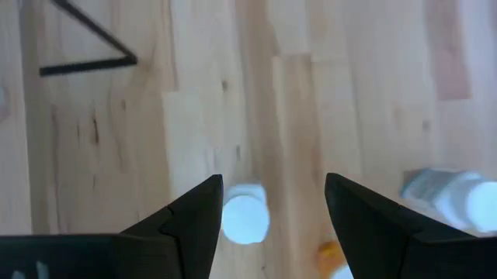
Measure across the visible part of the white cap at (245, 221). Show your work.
Real size ~ 3.8 cm
Edge pixels: (245, 195), (245, 243)
Apparent size = 243 - 195 = 48 px
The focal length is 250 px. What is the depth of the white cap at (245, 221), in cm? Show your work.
Depth = focal length * real size / apparent size = 250 * 3.8 / 48 = 19.8 cm
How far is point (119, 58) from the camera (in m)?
0.292
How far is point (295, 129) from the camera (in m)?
0.283
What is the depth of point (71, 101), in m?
0.291
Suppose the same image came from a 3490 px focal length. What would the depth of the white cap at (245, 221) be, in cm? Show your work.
Depth = focal length * real size / apparent size = 3490 * 3.8 / 48 = 276.3 cm
